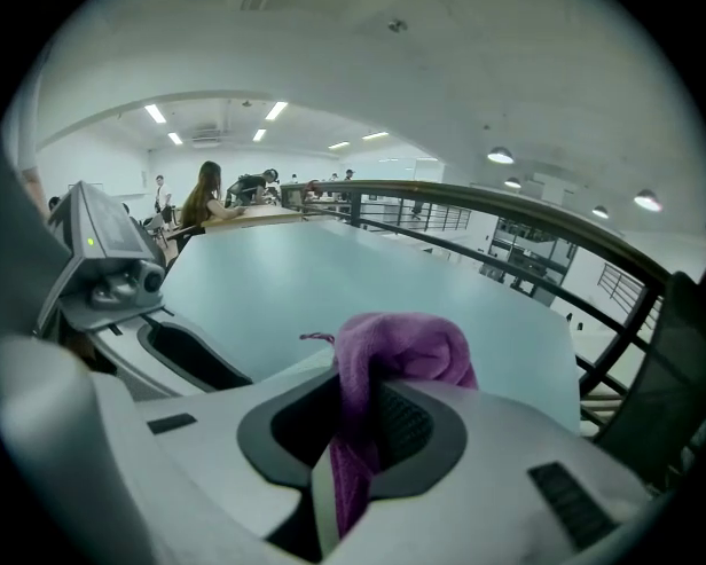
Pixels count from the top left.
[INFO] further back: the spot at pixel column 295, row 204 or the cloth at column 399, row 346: spot at pixel column 295, row 204
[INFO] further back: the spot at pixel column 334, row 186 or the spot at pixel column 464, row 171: spot at pixel column 464, row 171
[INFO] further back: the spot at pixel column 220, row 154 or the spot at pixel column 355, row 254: spot at pixel column 220, row 154
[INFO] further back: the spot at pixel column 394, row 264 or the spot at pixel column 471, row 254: spot at pixel column 471, row 254
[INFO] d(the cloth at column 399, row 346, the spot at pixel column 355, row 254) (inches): 17.8
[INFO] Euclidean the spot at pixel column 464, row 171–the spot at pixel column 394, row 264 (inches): 235.6
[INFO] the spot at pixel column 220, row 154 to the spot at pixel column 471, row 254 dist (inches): 271.5
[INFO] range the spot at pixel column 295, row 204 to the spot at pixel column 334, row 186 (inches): 46.1
